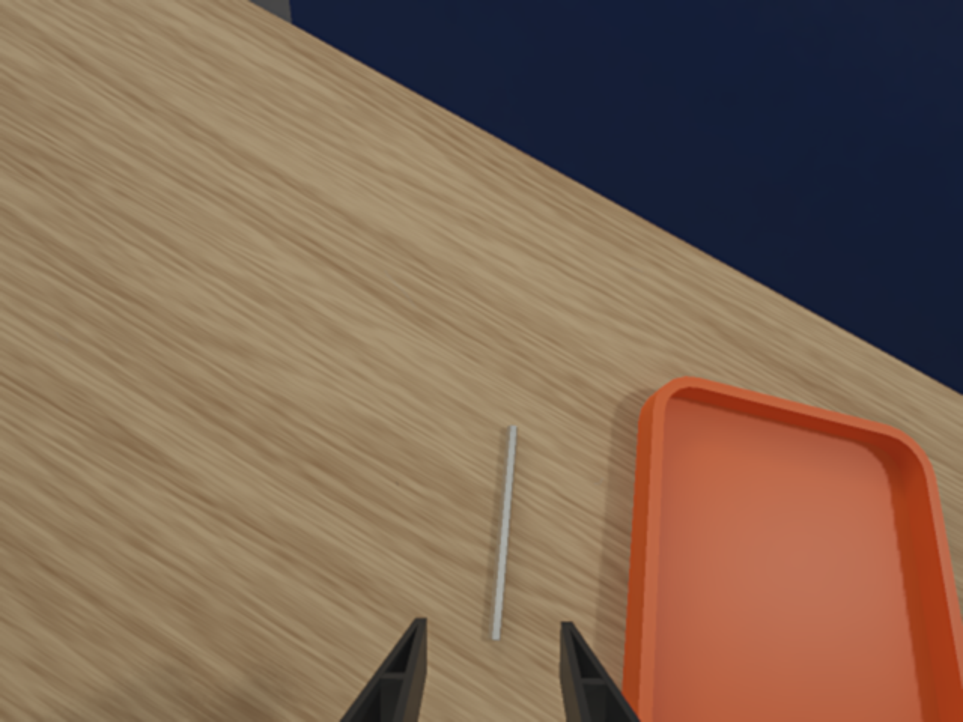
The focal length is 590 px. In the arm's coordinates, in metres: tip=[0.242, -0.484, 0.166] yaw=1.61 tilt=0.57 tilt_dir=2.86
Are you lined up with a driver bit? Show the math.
Driver bit: pixel (503, 536)
Spot straight below the gripper: (451, 644)
Gap right in the image ≈ 0.016 m
Gap up in the image ≈ 0.034 m
Image right, in the arm's axes = (cos(yaw), sin(yaw)) = (cos(1.61), sin(1.61)) = (-0.039, 0.999)
Image up, in the arm's axes = (-sin(yaw), cos(yaw)) = (-0.999, -0.039)
Move = gap right × image right + gap up × image up = 0.016 × (-0.039, 0.999) + 0.034 × (-0.999, -0.039) = (-0.035, 0.015) m
New position = tip + move = (0.242, -0.484) + (-0.035, 0.015) = (0.207, -0.469) m
Length of the move = √((-0.035)² + 0.015²) = 0.038 m
Lined up (within 0.02 m)? 0.038 ≥ 0.02, so no
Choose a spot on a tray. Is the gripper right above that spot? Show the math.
Tray: pixel (786, 566)
Spot straight below the gripper: (451, 644)
Gap right in the image ≈ 0.124 m
Gap up in the image ≈ 0.029 m
Image right, in the arm's axes = (cos(yaw), sin(yaw)) = (cos(1.61), sin(1.61)) = (-0.039, 0.999)
Image up, in the arm's axes = (-sin(yaw), cos(yaw)) = (-0.999, -0.039)
Move = gap right × image right + gap up × image up = 0.124 × (-0.039, 0.999) + 0.029 × (-0.999, -0.039) = (-0.034, 0.123) m
New position = tip + move = (0.242, -0.484) + (-0.034, 0.123) = (0.208, -0.361) m
Length of the move = √((-0.034)² + 0.123²) = 0.128 m
Lined up (within 0.02 m)? 0.128 ≥ 0.02, so no
